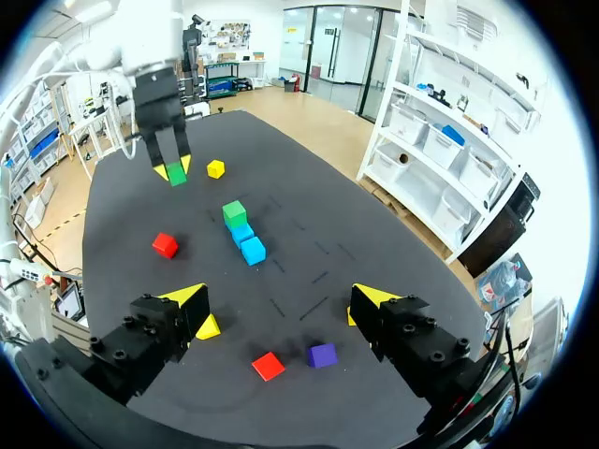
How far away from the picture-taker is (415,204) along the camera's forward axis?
52.57 inches

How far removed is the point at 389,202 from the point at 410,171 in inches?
18.42

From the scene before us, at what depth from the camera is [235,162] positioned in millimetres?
499

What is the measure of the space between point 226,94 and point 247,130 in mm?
3067

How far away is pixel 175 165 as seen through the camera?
302mm

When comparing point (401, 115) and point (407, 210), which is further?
point (407, 210)

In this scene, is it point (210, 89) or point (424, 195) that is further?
point (210, 89)

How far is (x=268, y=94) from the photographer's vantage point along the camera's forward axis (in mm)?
3265

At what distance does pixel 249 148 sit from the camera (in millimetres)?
552

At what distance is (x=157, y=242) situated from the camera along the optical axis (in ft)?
0.937

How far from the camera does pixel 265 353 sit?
0.737ft

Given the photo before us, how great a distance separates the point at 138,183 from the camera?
41.8 cm

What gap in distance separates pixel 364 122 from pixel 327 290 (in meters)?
3.298

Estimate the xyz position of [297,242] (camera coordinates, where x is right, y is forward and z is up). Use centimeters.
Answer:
(1.8, 35.3, -4.4)

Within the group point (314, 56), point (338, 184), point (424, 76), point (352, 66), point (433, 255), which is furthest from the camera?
point (314, 56)

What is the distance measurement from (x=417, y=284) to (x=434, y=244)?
1388 mm

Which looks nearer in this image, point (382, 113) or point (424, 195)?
point (382, 113)

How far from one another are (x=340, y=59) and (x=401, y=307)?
3.930m

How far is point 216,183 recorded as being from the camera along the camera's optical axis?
43.9cm

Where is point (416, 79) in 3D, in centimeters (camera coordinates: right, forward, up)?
(111.9, 112.0, 120.2)

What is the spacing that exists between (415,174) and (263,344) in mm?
1961

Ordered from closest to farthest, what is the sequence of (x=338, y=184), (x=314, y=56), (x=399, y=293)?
1. (x=399, y=293)
2. (x=338, y=184)
3. (x=314, y=56)

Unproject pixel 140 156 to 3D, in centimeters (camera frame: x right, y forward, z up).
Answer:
(-48.3, 50.0, 20.4)
